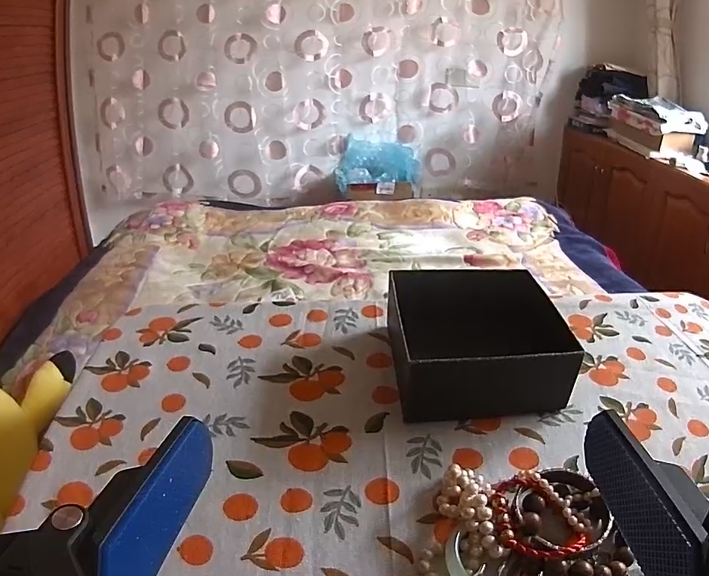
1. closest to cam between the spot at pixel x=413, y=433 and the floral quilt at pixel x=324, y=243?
spot at pixel x=413, y=433
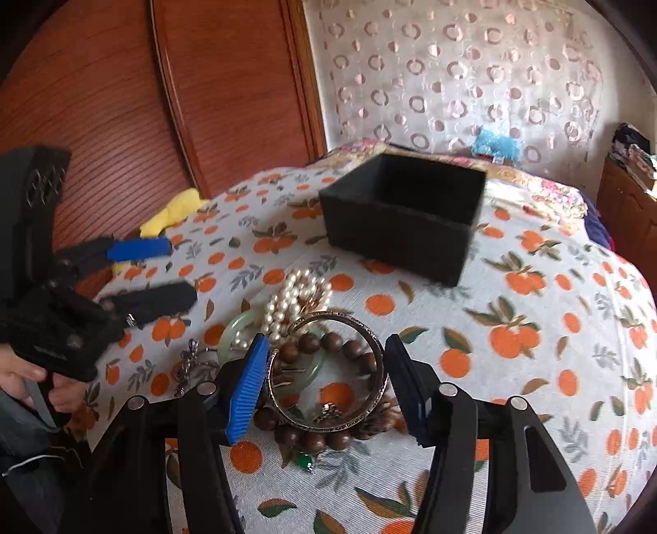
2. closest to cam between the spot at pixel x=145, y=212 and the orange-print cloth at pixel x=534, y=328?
orange-print cloth at pixel x=534, y=328
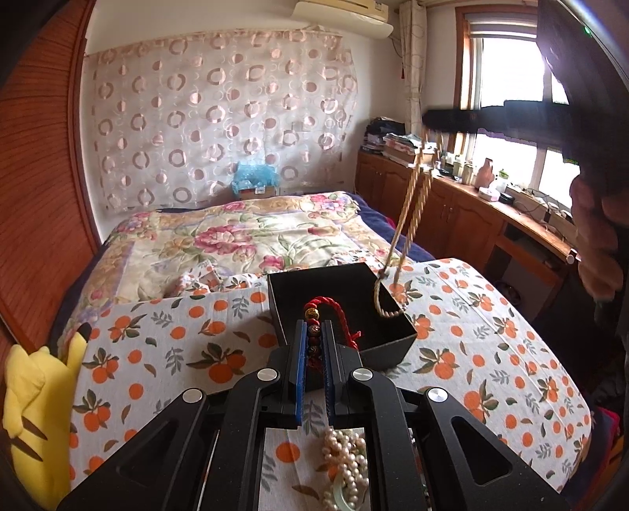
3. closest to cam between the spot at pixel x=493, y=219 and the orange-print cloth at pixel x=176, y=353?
orange-print cloth at pixel x=176, y=353
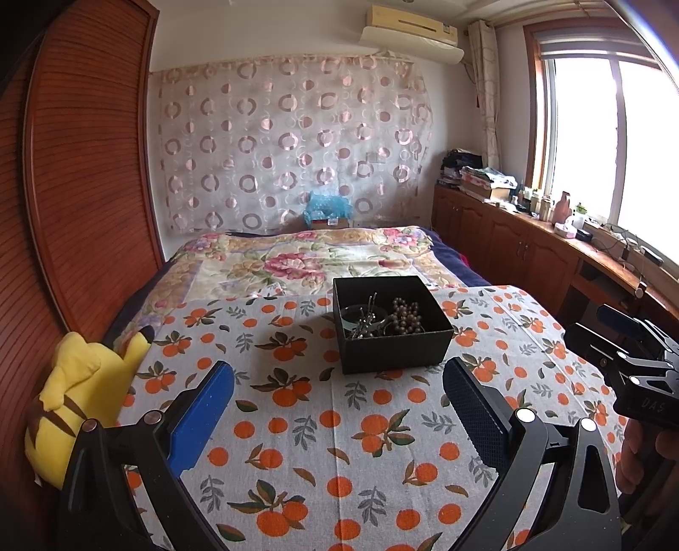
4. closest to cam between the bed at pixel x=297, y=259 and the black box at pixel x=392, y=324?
black box
